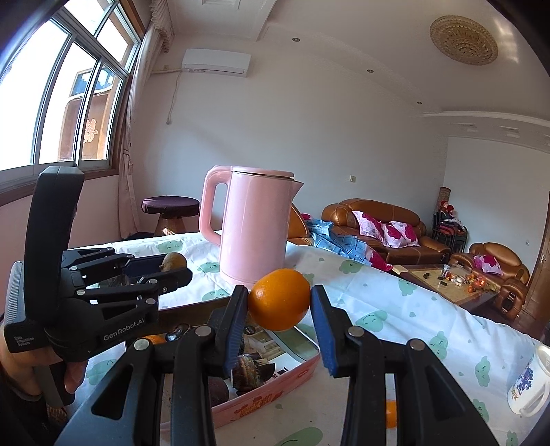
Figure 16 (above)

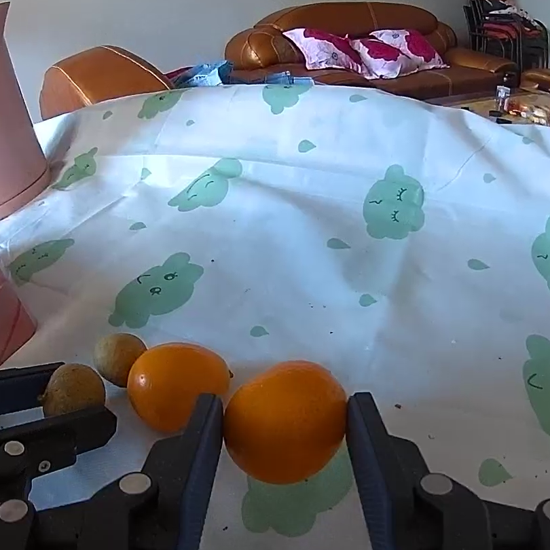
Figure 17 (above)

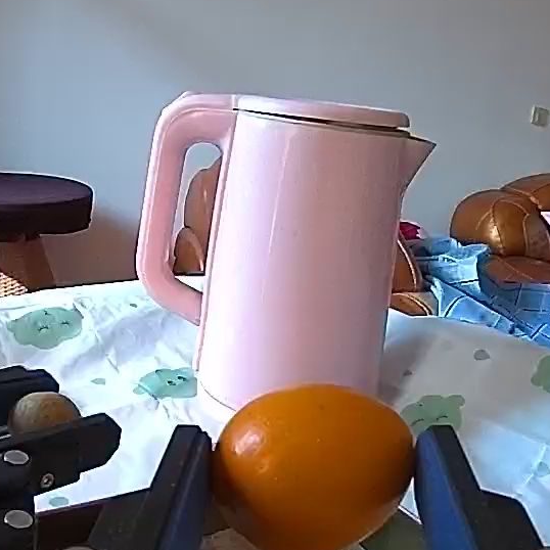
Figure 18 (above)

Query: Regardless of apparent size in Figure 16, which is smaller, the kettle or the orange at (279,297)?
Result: The orange
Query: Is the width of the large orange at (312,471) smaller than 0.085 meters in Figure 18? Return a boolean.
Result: True
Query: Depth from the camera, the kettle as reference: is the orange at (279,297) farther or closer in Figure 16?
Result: Closer
